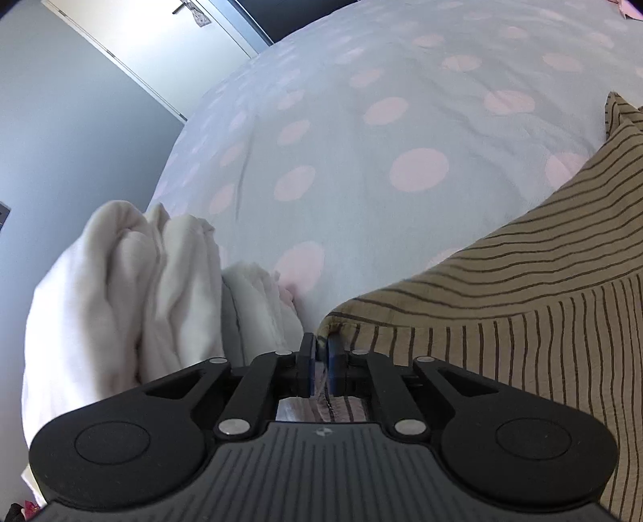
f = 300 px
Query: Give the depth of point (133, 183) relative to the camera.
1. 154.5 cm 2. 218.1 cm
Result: 1.
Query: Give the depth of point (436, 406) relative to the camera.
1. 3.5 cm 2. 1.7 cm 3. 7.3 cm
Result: 3.
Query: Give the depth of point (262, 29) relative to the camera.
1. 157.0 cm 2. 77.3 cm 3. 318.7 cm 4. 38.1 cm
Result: 1.
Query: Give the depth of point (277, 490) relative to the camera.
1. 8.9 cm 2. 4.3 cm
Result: 2.
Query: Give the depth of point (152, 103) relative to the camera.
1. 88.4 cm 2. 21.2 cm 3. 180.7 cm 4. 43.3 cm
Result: 3.
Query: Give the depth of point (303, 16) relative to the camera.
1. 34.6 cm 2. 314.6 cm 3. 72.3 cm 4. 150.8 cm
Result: 4.
